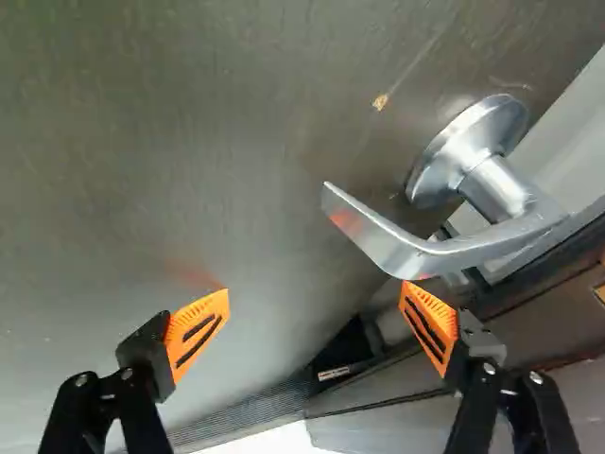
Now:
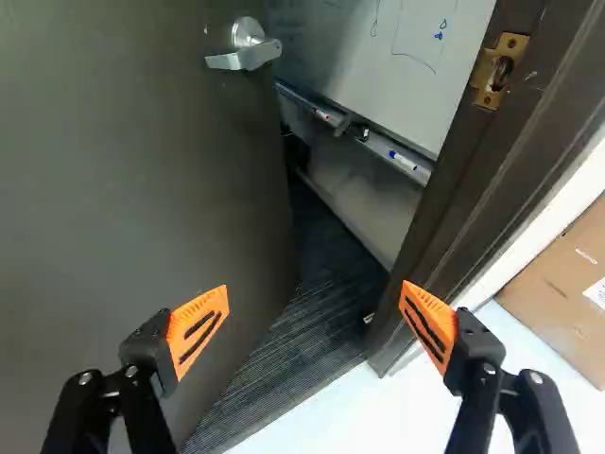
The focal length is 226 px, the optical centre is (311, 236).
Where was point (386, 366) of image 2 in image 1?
[322, 443]
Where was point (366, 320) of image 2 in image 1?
[321, 376]
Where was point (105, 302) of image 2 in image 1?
out of view
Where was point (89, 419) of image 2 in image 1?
on the gripper
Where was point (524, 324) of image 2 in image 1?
hidden
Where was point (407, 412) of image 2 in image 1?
out of view
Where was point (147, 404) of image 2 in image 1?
on the gripper
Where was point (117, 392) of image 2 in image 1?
on the gripper
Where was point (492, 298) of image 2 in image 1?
hidden
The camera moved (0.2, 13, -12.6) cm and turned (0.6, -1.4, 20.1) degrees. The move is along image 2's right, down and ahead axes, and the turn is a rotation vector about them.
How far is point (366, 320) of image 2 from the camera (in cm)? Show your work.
In image 1: (321, 376)
Lens distortion: small
Corrected for the turn = (321, 376) rotated by (-0.6, 1.4, -20.1) degrees = (375, 367)
Shift in y = 367 - 320 = 47 px
Pixels from centre = 367 - 236 = 131 px
Depth = (focal length × move down - pixels from centre × move ahead) / shift = (226 × 13 - 131 × (-12.6)) / 47 = (2938 - (-1650.6)) / 47 = 4588.6 / 47 = 97.6 cm
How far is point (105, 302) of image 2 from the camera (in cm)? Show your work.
In image 1: out of view, so can't triangulate
Depth ≈ 35.4 cm
